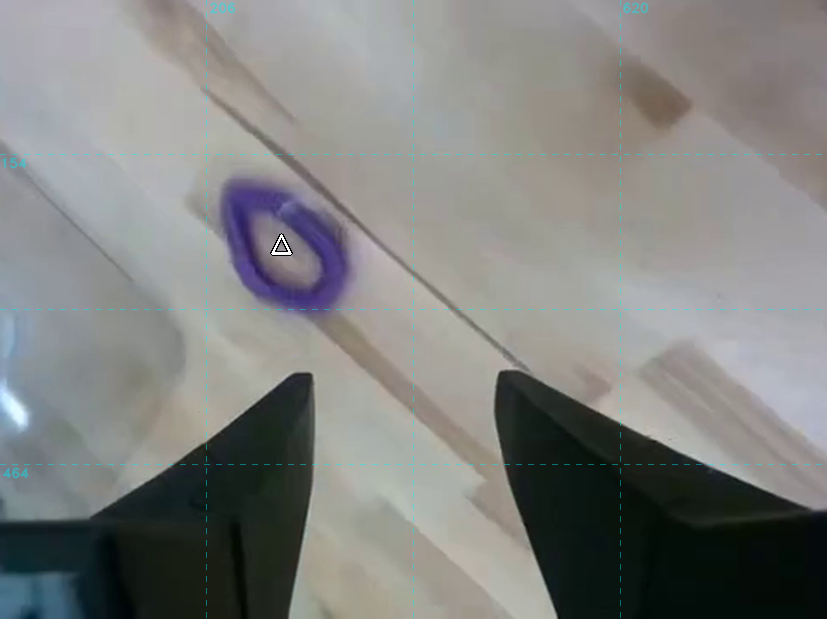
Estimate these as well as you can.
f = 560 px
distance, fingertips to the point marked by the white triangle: 0.11 meters.
